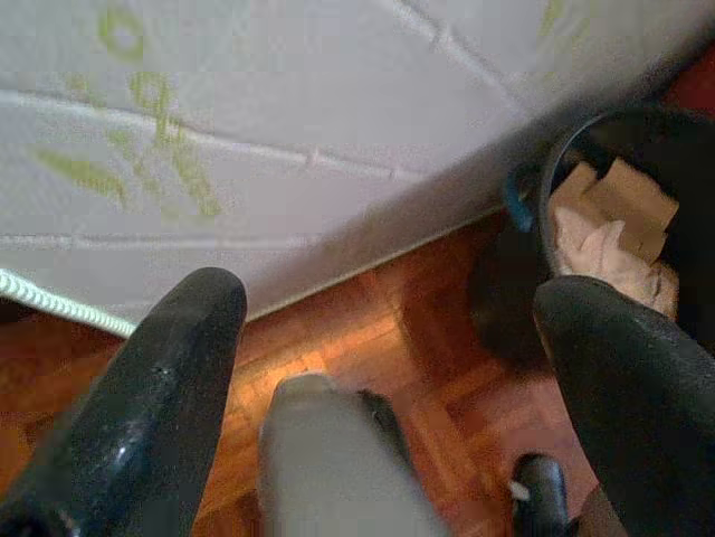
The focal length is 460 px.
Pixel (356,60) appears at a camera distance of 8.8 inches.
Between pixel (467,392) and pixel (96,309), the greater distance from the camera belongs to pixel (467,392).
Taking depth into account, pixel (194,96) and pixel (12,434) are 22.4 inches apart.
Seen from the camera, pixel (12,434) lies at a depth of 21.6 inches.
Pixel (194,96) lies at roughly 7.7 inches from the camera.
